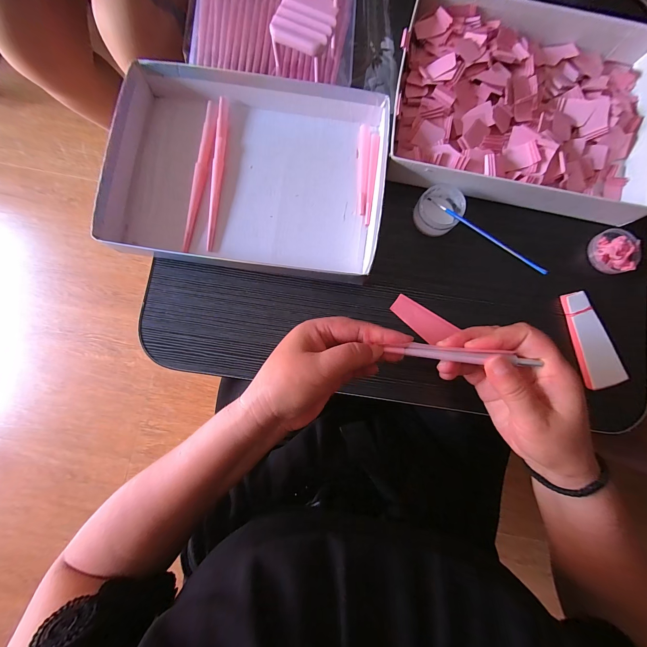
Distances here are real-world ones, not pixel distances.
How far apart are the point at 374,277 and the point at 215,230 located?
19.6 centimetres

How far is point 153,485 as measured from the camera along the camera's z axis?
230 mm

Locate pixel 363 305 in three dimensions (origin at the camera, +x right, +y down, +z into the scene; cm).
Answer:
(4.7, -2.1, 33.2)

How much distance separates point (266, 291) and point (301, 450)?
19.1 cm

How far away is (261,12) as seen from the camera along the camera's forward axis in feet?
1.18

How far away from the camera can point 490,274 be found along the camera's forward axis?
1.105ft

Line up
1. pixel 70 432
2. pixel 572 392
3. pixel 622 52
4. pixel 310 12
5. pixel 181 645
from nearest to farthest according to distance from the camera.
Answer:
pixel 181 645 < pixel 572 392 < pixel 310 12 < pixel 622 52 < pixel 70 432

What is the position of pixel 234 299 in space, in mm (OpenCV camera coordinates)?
(-104, -28, 331)

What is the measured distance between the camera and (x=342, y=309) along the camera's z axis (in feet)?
1.09

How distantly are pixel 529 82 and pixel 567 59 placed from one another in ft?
0.26

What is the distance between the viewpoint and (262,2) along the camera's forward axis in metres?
0.36

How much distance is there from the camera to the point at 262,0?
14.21 inches

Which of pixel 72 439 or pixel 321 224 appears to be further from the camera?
pixel 72 439

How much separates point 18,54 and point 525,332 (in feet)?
2.51

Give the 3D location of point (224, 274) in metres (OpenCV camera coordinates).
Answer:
(-0.117, -0.058, 0.332)

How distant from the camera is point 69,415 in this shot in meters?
0.81

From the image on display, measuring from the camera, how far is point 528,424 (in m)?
0.21

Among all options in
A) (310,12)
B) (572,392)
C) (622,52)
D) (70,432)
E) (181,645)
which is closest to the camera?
(181,645)

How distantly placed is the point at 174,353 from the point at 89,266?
80.2 centimetres

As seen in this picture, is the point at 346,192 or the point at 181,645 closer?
the point at 181,645

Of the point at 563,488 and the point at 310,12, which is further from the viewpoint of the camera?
the point at 310,12

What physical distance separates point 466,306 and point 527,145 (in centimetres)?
19.5

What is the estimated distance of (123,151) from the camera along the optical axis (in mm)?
319
